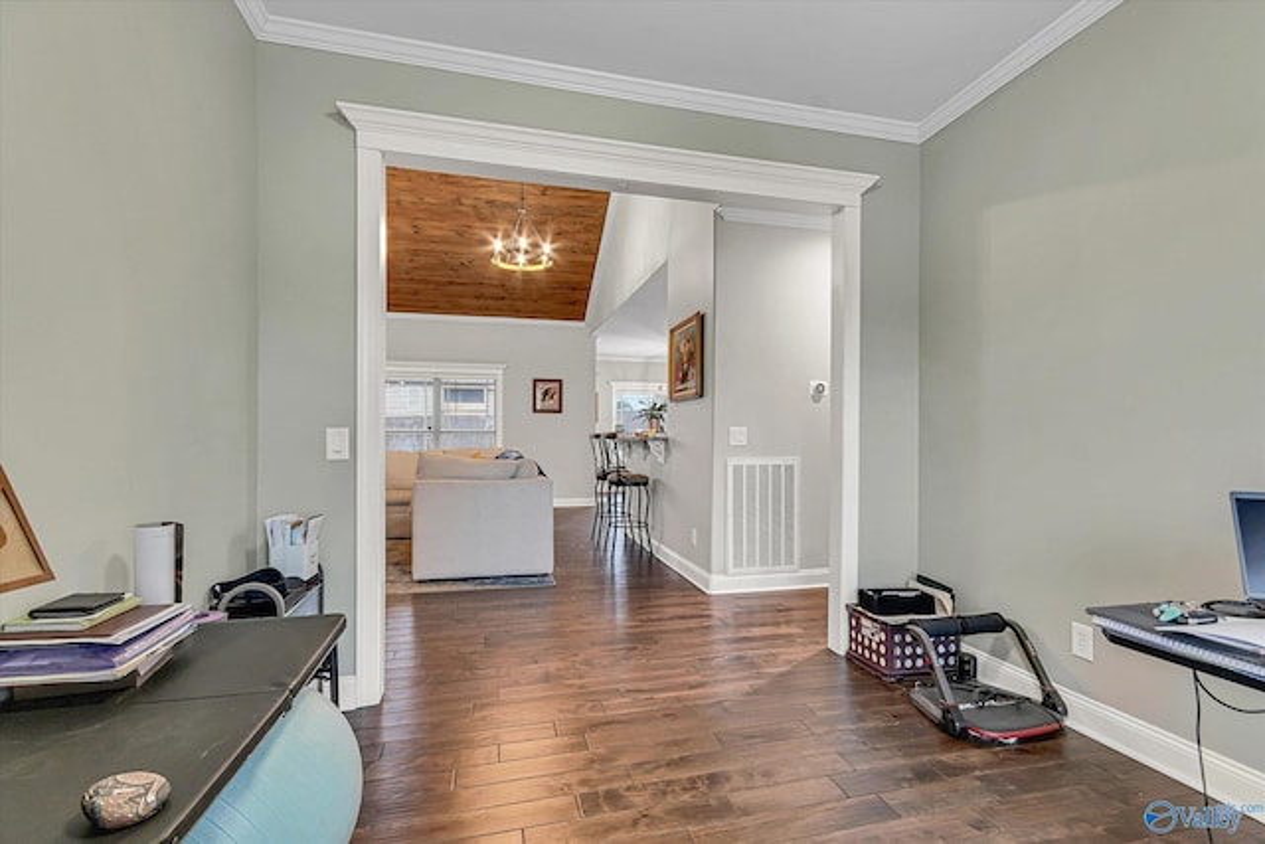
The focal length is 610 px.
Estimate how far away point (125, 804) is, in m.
0.671
